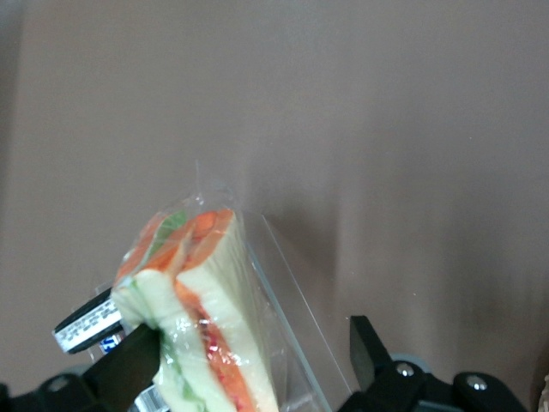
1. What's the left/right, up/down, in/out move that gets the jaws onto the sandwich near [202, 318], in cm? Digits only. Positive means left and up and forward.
(2.0, 1.2, -2.4)
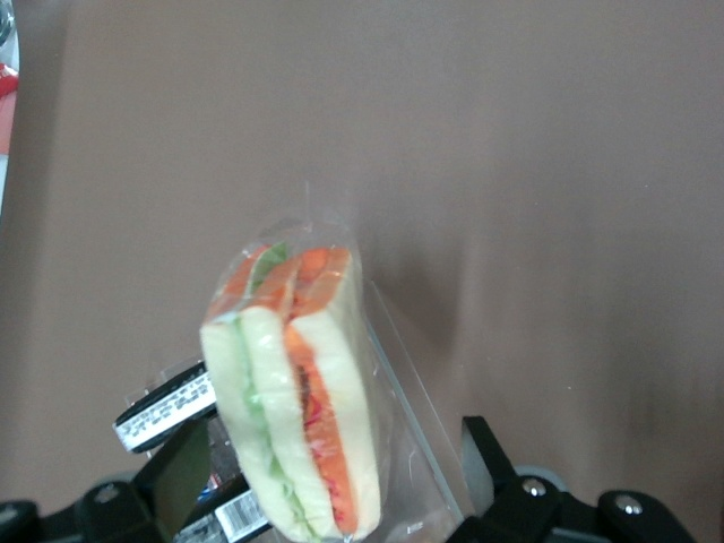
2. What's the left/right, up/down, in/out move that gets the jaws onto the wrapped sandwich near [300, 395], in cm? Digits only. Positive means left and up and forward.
(1.0, 1.9, -2.1)
